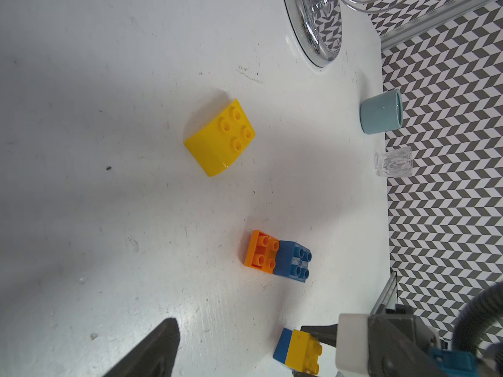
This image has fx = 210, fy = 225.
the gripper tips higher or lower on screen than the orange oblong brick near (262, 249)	lower
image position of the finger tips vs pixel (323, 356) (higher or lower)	higher
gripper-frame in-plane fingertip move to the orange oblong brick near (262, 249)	0.2 cm right; 4.1 cm down
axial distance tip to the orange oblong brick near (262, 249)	9.7 cm
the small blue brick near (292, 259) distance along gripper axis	9.5 cm
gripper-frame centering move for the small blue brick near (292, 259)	3.1 cm right; 5.2 cm down
